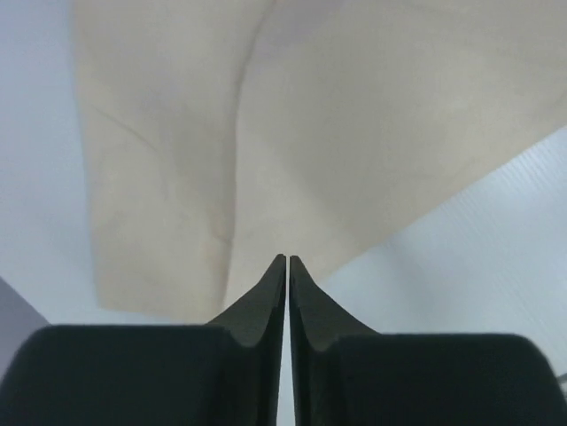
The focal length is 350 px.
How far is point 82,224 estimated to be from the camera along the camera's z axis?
1.209 ft

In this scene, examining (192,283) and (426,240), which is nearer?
(426,240)

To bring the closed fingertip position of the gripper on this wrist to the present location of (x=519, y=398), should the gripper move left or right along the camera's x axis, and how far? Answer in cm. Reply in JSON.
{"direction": "right", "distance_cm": 2.1}

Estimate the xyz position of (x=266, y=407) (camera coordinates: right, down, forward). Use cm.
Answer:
(-0.5, 3.8, 6.8)

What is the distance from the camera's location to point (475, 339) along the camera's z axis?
33 mm

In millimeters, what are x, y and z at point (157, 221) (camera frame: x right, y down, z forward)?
(-136, 6, 354)

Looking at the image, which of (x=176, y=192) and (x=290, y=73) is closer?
(x=290, y=73)

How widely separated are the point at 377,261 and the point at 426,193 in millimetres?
78

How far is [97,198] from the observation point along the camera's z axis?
1.166ft

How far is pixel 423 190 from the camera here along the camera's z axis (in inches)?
12.05

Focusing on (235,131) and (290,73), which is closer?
(290,73)

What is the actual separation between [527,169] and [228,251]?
0.926 ft

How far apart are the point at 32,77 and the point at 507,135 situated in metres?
0.430

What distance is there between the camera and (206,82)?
30.1 cm

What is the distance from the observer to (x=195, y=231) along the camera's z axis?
1.152ft

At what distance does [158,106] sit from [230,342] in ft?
1.059

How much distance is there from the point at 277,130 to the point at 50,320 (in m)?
0.372

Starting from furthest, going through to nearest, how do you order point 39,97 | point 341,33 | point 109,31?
1. point 39,97
2. point 109,31
3. point 341,33

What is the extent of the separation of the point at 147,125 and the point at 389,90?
21.9cm

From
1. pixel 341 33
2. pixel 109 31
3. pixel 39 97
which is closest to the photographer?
pixel 341 33

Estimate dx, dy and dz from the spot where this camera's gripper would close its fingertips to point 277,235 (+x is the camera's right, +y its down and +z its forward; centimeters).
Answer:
(-1.0, -0.1, 19.1)

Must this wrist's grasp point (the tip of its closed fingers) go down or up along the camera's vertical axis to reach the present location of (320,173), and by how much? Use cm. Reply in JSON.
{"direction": "up", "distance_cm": 5.8}

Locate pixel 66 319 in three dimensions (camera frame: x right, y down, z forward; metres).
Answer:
(-0.274, 0.128, 0.419)

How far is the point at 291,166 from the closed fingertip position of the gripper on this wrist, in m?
0.179

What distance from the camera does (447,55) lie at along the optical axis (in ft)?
0.882

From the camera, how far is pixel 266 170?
32.0 centimetres

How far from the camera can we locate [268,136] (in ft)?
1.014
